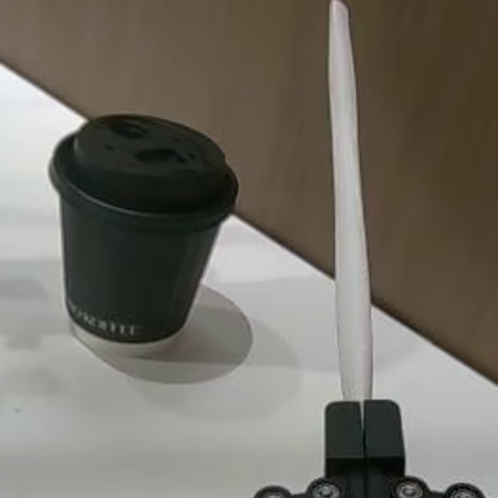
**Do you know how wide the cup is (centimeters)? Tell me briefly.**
7.8 centimeters or so.

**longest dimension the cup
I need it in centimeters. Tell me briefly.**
Roughly 11.7 centimeters.

